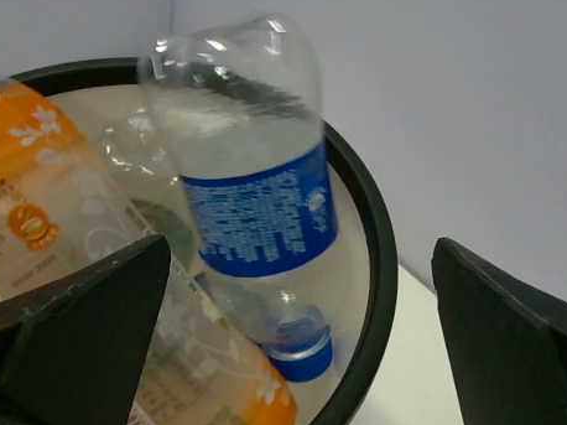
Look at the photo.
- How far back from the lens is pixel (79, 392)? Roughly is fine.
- Roughly 10 centimeters.
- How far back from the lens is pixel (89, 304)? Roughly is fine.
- Roughly 11 centimeters.
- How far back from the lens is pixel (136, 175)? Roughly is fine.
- Roughly 24 centimeters.
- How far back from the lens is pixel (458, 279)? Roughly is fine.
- Roughly 12 centimeters.
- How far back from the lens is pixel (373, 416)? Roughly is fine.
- Roughly 38 centimeters.
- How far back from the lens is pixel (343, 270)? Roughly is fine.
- Roughly 20 centimeters.
